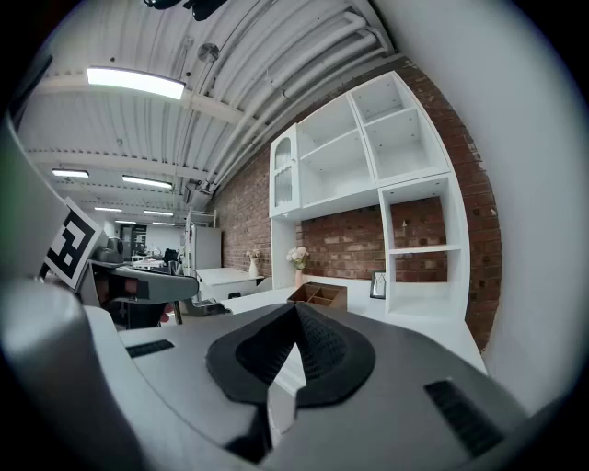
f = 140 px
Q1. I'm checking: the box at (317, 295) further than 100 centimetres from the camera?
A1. No.

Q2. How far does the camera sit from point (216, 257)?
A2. About 255 centimetres.

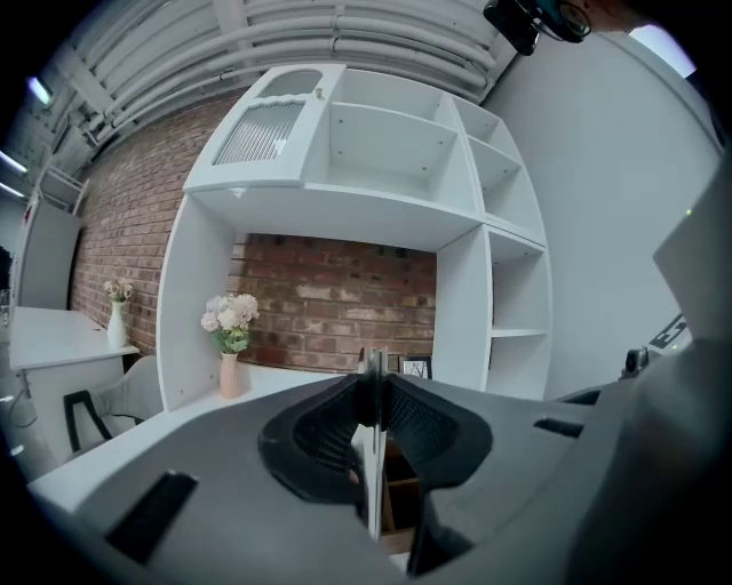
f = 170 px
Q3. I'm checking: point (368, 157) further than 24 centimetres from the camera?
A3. Yes.

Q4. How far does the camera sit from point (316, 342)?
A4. About 56 centimetres.

